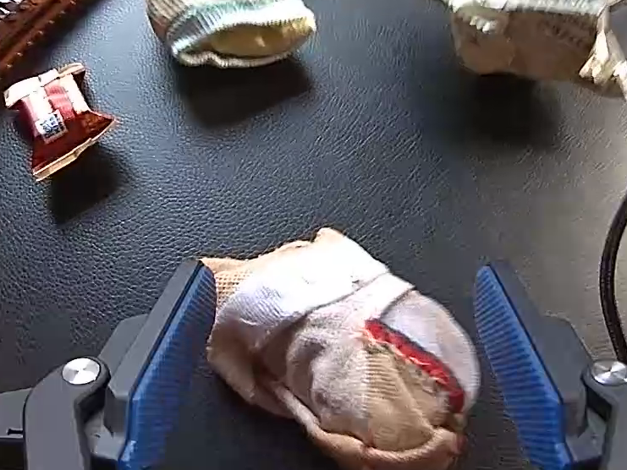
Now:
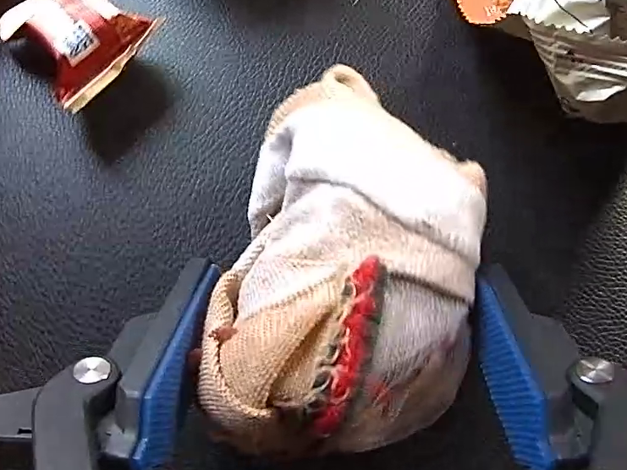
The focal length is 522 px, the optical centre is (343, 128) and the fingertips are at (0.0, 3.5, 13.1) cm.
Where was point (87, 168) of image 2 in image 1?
[43, 223]
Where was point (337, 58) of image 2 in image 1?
[255, 176]
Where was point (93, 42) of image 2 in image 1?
[63, 129]
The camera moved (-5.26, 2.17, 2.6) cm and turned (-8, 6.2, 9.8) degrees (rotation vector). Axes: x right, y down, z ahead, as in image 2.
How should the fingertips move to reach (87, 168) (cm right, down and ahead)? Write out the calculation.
In image 1: (43, 223)
Lens distortion: too large to triangulate
Estimated depth ≈ 13.9 cm
Right of the camera ≈ -7.5 cm
Down from the camera ≈ 1.2 cm
Offset = (right, down, depth) - fingertips = (-7.5, 1.2, 13.9) - (0.0, 3.5, 13.1) = (-7.5, -2.3, 0.8) cm
If I closed now, would that point be between the fingertips? no
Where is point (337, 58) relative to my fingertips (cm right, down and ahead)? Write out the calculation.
In image 1: (255, 176)
Lens distortion: small
With the camera's turn undone = (255, 176) rotated by (8, -6.2, -9.8) degrees = (200, 123)
Shift in x = 200 - 337 = -137 px
Pixels from centre = 200 - 343 = -143 px
Depth = (focal length × move right - pixels from centre × move ahead) / shift = (522 × (-5.26) - (-143) × 2.6) / (-137) = (-2745.72 - (-371.8)) / (-137) = -2373.92 / (-137) = 17.3 cm
Right of the camera = (x - centre x) × depth / focal length = (337 - 343) × 17.3 / 522 = -0.2 cm
Down from the camera = (y - centre y) × depth / focal length = (58 - 128) × 17.3 / 522 = -2.3 cm
Offset = (right, down, depth) - fingertips = (-0.2, -2.3, 17.3) - (0.0, 3.5, 13.1) = (-0.2, -5.8, 4.2) cm
If I closed now, would that point be between the fingertips? no
